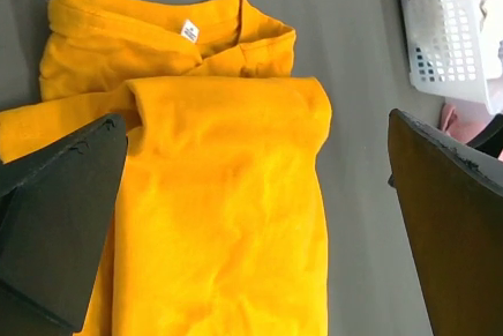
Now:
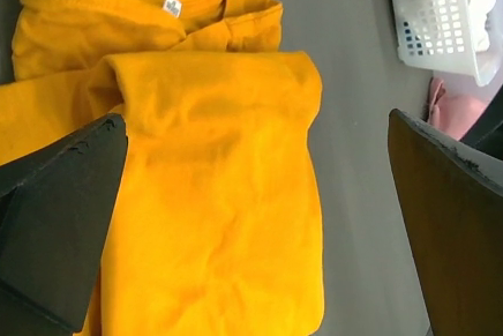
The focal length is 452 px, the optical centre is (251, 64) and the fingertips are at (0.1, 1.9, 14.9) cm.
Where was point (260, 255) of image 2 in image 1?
[265, 276]
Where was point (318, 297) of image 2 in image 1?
[322, 321]
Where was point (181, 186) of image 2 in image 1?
[192, 206]
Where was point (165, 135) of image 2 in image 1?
[179, 156]
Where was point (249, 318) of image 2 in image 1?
out of view
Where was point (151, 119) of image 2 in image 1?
[167, 141]
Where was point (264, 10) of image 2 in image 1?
[278, 37]
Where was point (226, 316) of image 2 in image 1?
[231, 335]
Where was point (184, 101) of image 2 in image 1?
[198, 124]
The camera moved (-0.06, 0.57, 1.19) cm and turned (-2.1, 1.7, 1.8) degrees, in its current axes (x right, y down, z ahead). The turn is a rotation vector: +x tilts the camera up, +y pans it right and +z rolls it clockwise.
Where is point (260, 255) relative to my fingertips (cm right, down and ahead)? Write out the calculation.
In image 1: (265, 276)
Lens distortion: small
Without the rotation = (265, 276) rotated by (2.1, -1.7, -1.8) degrees = (258, 256)
Shift in x = 258 - 260 = -2 px, too small to triangulate
Depth by eye: about 28.3 cm
Right of the camera: about 0.5 cm
Down from the camera: about 12.1 cm
From the fingertips = (right, down, depth) - fingertips = (0.5, 12.1, 28.3) - (0.1, 1.9, 14.9) = (0.4, 10.2, 13.4) cm
Between the fingers? no
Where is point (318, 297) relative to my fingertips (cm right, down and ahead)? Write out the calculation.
In image 1: (322, 321)
Lens distortion: small
Without the rotation = (322, 321) rotated by (2.1, -1.7, -1.8) degrees = (315, 296)
Shift in x = 315 - 318 = -3 px, too small to triangulate
Depth by eye: about 31.8 cm
Right of the camera = (x - centre x) * depth / focal length = (318 - 251) * 31.8 / 452 = 4.7 cm
Down from the camera = (y - centre y) * depth / focal length = (297 - 64) * 31.8 / 452 = 16.4 cm
From the fingertips = (right, down, depth) - fingertips = (4.7, 16.4, 31.8) - (0.1, 1.9, 14.9) = (4.6, 14.5, 16.9) cm
Between the fingers? no
